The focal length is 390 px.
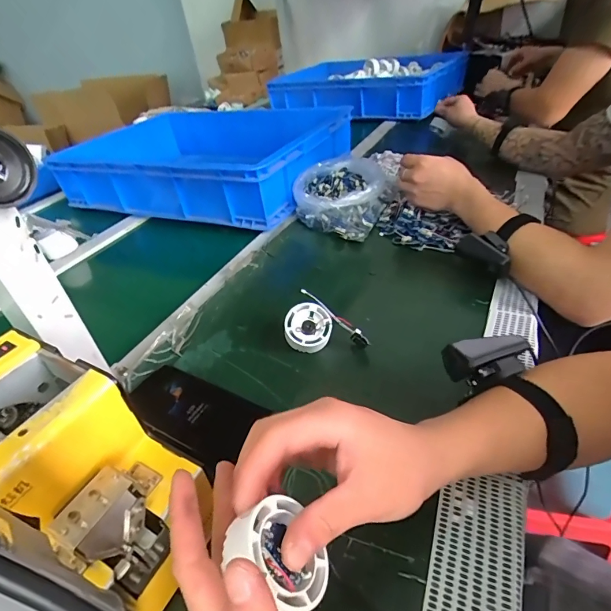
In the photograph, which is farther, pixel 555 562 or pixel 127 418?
pixel 555 562

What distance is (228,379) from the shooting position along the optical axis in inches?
17.29

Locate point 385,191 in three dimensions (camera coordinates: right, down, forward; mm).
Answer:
(153, -218, 744)

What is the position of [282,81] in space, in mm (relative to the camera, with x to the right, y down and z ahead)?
(-82, -786, 1364)

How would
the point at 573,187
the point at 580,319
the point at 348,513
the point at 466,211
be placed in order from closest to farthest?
1. the point at 348,513
2. the point at 580,319
3. the point at 466,211
4. the point at 573,187

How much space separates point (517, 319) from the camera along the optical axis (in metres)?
0.474

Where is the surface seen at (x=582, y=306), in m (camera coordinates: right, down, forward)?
(0.330, 0.002, 0.463)

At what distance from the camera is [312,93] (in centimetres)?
131.5

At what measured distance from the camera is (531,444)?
28.2 centimetres

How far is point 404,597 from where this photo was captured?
262mm

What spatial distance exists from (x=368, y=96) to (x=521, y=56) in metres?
0.516

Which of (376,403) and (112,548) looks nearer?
(112,548)

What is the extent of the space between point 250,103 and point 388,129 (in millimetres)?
886

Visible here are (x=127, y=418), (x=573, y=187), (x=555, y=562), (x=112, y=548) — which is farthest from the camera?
(x=573, y=187)

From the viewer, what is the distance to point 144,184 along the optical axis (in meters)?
0.798

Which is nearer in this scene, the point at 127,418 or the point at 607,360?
the point at 127,418

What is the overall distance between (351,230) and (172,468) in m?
0.485

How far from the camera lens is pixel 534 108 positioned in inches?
36.76

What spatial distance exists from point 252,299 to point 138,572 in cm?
36.1

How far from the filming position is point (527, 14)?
53.13 inches

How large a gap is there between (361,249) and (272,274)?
6.28 inches

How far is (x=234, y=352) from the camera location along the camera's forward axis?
0.477 meters

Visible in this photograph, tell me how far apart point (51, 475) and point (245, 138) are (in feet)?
3.218
